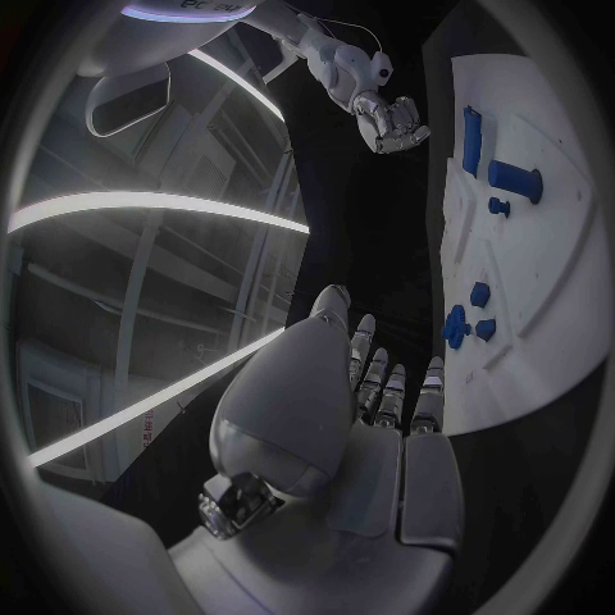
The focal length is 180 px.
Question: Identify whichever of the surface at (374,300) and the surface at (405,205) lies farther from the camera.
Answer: The surface at (374,300)

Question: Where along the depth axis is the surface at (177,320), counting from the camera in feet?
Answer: 6.0 ft

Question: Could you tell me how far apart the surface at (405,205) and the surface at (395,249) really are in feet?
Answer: 1.0 ft

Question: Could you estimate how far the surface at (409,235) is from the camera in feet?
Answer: 3.8 ft

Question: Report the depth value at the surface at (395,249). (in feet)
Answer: 4.2 ft

